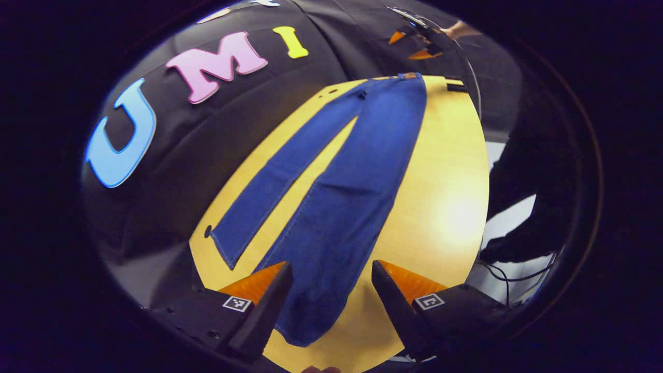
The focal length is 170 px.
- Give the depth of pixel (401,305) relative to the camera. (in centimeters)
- 6.2 centimeters.
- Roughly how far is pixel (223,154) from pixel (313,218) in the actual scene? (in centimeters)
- 45.1 centimeters.
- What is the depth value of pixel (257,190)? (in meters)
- 0.357 meters.
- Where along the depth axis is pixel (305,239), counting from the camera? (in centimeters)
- 22.5 centimeters.
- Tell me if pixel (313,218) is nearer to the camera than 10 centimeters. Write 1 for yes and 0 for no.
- 0
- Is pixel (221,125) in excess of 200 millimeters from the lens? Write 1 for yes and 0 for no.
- 1
